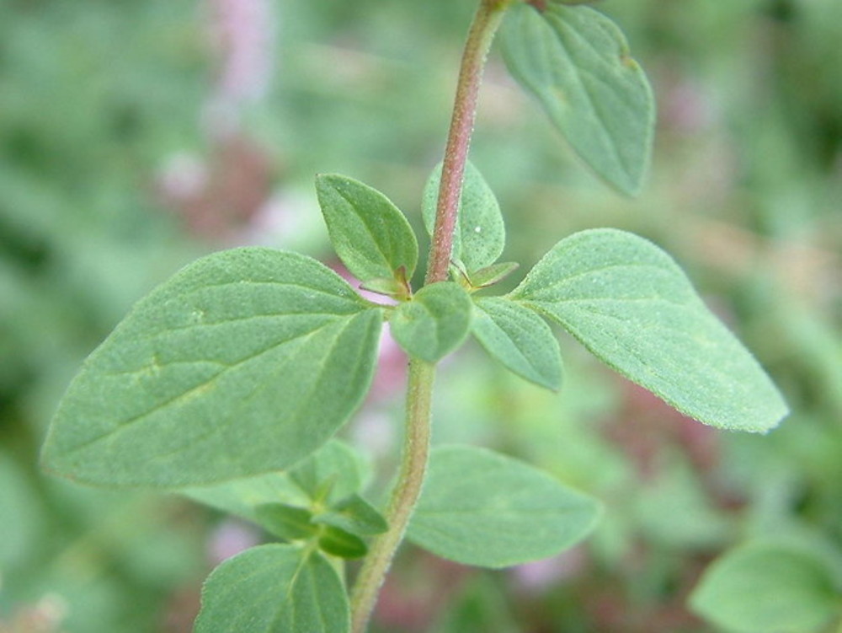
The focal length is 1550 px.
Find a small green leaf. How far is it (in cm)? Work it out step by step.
Location: (220, 374)
Edges: (43, 458), (379, 308)
Size in the image = sqrt((379 - 43)^2 + (458 - 308)^2) = 368 px
Physical size: about 2.3 cm
Depth = focal length * physical size / size in the image = 1550 * 2.3 / 368 = 9.7 cm
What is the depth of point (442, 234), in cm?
10.3
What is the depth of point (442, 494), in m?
0.124
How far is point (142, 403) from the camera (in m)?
0.096
